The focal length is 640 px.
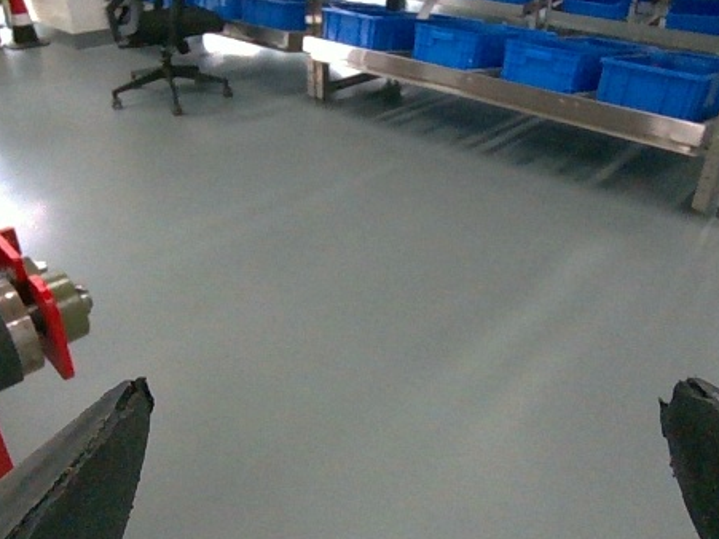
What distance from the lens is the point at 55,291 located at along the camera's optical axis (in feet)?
1.779

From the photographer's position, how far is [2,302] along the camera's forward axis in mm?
519

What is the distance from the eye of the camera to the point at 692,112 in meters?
2.142

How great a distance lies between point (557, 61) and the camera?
2396 millimetres

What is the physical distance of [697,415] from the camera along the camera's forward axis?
0.309ft

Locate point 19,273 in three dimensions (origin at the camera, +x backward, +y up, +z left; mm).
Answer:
(-559, -3, 300)

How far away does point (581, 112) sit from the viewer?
2.351 metres

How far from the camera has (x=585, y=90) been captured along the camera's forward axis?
2.446m

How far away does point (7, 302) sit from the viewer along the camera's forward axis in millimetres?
520

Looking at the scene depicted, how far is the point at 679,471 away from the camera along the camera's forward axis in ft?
0.331
